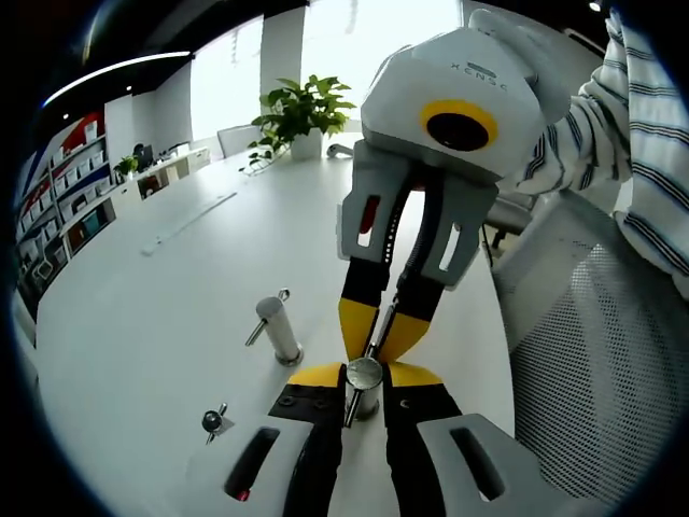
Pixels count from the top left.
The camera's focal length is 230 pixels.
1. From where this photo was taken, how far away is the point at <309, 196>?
about 48.0 cm
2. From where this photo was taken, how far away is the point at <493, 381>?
about 15.9 cm
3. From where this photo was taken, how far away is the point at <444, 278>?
about 11.6 cm
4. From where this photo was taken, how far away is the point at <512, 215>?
about 117.1 cm
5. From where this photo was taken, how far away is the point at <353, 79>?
about 191.0 cm
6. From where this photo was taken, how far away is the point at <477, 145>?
about 6.8 cm
